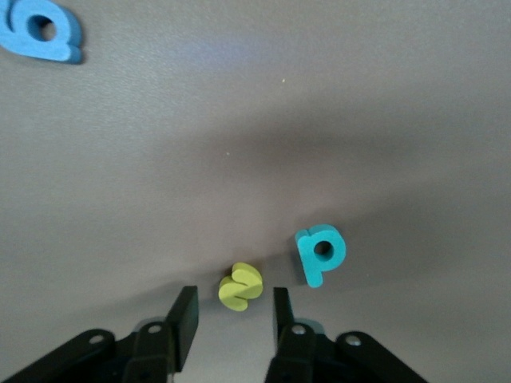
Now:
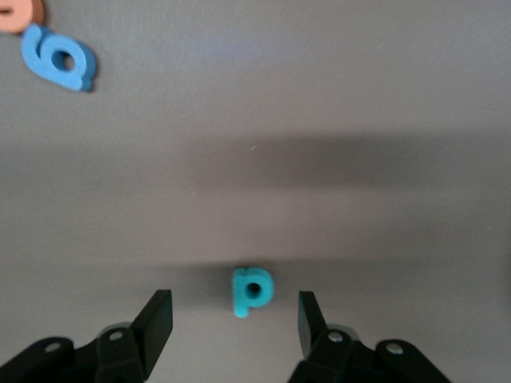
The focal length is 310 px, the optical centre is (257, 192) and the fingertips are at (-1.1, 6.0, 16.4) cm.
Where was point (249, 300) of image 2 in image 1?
[321, 263]
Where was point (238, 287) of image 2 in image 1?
[305, 251]
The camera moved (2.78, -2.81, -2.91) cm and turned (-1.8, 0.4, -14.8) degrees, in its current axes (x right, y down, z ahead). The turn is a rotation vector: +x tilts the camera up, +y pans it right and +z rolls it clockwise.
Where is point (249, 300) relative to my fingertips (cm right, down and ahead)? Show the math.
Match in image 1: (321, 263)
Lens distortion: small
Corrected for the turn = (321, 263) rotated by (1.8, -0.4, 14.8) degrees = (299, 266)
Shift in x = 299 - 249 = 50 px
Pixels from centre = 299 - 257 = 42 px
Depth = (focal length * move right - pixels from centre * move ahead) / shift = (310 * 2.78 - 42 * (-2.91)) / 50 = (861.8 - (-122.22)) / 50 = 984.02 / 50 = 19.7 cm
Right of the camera = (x - centre x) * depth / focal length = (249 - 257) * 19.7 / 310 = -0.5 cm
Down from the camera = (y - centre y) * depth / focal length = (300 - 192) * 19.7 / 310 = 6.9 cm
From the fingertips = (right, down, depth) - fingertips = (-0.5, 6.9, 19.7) - (-1.1, 6.0, 16.4) = (0.6, 0.9, 3.3) cm
Between the fingers? no
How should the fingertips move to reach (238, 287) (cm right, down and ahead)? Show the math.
Match in image 1: (305, 251)
Lens distortion: small
Corrected for the turn = (305, 251) rotated by (1.8, -0.4, 14.8) degrees = (287, 251)
Shift in x = 287 - 238 = 49 px
Pixels from centre = 287 - 257 = 30 px
Depth = (focal length * move right - pixels from centre * move ahead) / shift = (310 * 2.78 - 30 * (-2.91)) / 49 = (861.8 - (-87.3)) / 49 = 949.1 / 49 = 19.4 cm
Right of the camera = (x - centre x) * depth / focal length = (238 - 257) * 19.4 / 310 = -1.2 cm
Down from the camera = (y - centre y) * depth / focal length = (287 - 192) * 19.4 / 310 = 5.9 cm
From the fingertips = (right, down, depth) - fingertips = (-1.2, 5.9, 19.4) - (-1.1, 6.0, 16.4) = (-0.1, -0.1, 3.0) cm
Between the fingers? no
